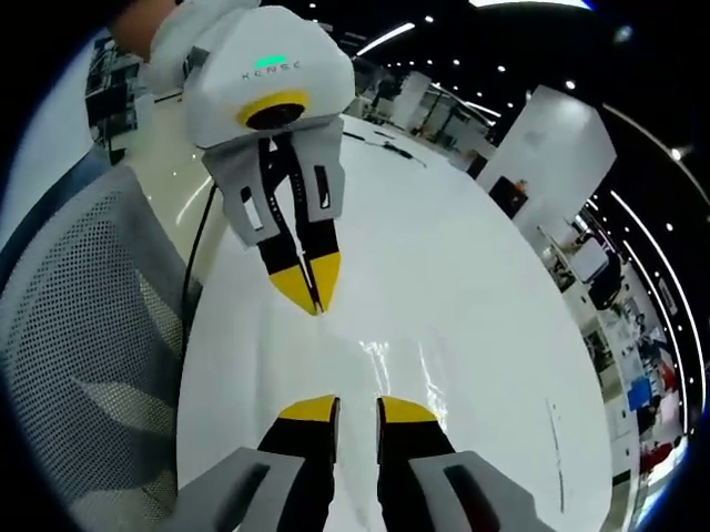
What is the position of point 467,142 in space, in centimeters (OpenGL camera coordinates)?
(236.2, 296.1, -391.5)

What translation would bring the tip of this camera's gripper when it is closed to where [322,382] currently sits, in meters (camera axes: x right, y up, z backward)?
(-0.045, -0.045, -0.086)

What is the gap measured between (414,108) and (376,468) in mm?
5666

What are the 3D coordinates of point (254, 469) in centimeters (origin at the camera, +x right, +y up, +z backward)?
(-2.9, -5.3, -4.5)

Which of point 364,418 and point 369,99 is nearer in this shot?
point 364,418

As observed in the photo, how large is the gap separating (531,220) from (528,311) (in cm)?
184.3

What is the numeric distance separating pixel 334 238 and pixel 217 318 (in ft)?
0.502

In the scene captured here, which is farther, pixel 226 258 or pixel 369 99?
pixel 369 99

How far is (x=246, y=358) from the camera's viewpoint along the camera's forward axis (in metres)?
0.197

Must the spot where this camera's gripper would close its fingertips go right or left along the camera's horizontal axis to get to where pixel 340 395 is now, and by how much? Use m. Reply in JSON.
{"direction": "left", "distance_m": 0.027}

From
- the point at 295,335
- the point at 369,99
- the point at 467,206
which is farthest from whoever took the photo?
the point at 369,99

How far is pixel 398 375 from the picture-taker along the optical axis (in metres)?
0.251

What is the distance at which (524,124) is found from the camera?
157.6 cm

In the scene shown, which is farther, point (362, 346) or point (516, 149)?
point (516, 149)

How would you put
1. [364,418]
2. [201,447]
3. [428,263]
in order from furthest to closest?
[428,263] > [364,418] > [201,447]

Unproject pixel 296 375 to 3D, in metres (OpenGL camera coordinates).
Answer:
(-0.057, -0.090, -0.208)

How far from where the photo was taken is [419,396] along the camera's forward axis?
242mm

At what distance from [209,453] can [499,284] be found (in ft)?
2.078

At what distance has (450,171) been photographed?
3.923 ft

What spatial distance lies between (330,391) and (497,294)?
447 mm

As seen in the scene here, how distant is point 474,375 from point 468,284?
0.205m

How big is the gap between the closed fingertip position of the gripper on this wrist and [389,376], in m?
0.132

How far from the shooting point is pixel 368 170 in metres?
0.619

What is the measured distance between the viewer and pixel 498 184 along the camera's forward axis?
1821 millimetres

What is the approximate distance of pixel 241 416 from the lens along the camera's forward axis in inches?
6.34

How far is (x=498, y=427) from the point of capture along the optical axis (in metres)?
0.245

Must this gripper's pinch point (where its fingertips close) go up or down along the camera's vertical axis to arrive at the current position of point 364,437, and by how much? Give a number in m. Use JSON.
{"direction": "down", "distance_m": 0.096}
